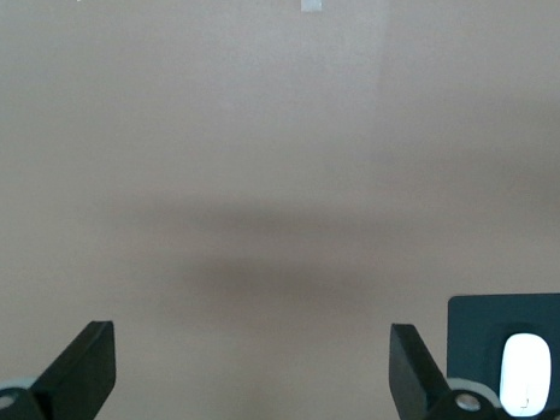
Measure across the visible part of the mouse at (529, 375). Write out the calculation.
Real size ≈ 6.1 cm
Edge pixels: (501, 375), (550, 375)
Apparent size = 550 - 501 = 49 px
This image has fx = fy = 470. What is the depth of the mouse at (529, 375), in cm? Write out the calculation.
Depth = focal length * real size / apparent size = 470 * 6.1 / 49 = 58.5 cm
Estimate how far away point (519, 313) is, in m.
0.587
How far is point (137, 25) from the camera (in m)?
0.559
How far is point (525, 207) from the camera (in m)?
0.573
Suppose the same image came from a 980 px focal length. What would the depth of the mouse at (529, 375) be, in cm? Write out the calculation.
Depth = focal length * real size / apparent size = 980 * 6.1 / 49 = 122.0 cm
